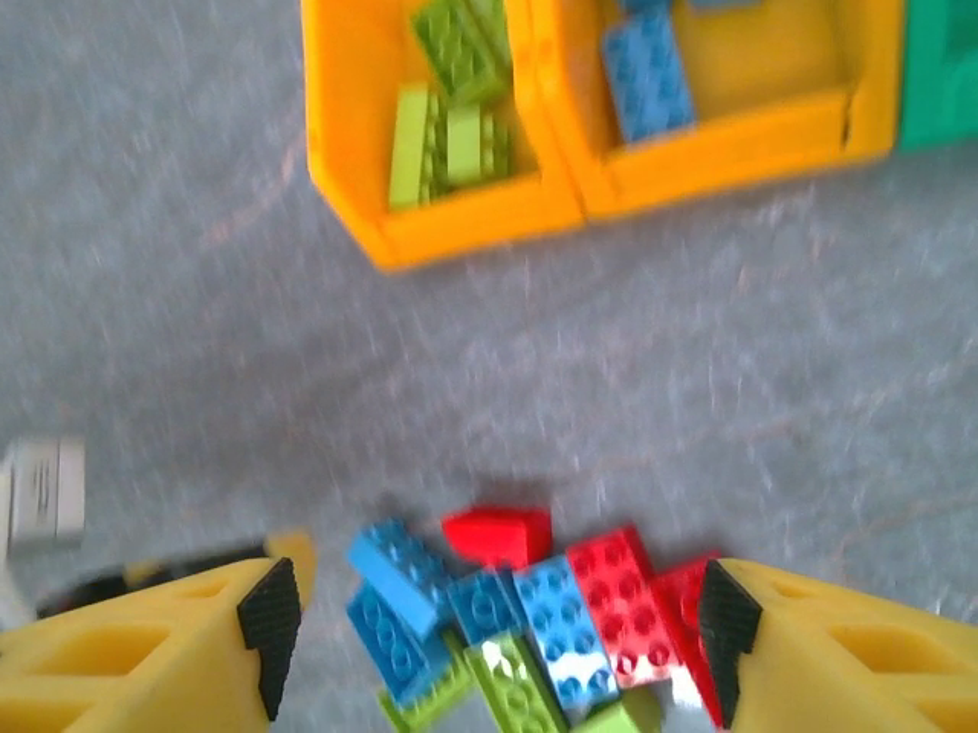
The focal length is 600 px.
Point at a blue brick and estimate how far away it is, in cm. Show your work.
Location: (578, 668)
Opposite edges: (539, 564), (592, 704)
Apparent span = √((592 - 539)² + (704 - 564)²) = 150 px
Real span ≈ 6.7 cm
Distance from the camera = focal length · real span / apparent span = 600 · 6.7 / 150 = 26.8 cm
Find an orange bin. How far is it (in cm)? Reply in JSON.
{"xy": [361, 49], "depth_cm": 31.9}
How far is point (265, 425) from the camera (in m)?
0.406
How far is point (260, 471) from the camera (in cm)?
40.7
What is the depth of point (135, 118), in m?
0.486
